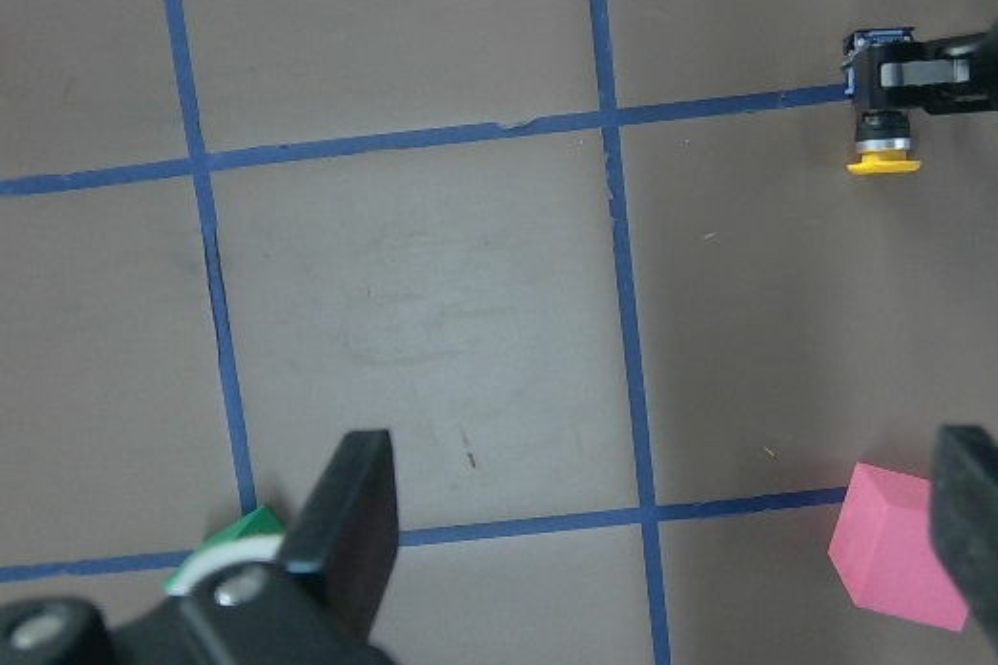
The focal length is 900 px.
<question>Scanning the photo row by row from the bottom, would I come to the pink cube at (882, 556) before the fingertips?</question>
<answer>Yes.</answer>
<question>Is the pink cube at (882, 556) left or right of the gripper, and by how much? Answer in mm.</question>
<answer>Around 132 millimeters to the right.</answer>
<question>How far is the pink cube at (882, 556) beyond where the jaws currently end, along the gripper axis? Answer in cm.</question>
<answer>28.1 centimeters forward.</answer>
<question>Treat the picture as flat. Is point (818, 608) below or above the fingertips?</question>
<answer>Point (818, 608) appears below the fingertips in the picture.</answer>
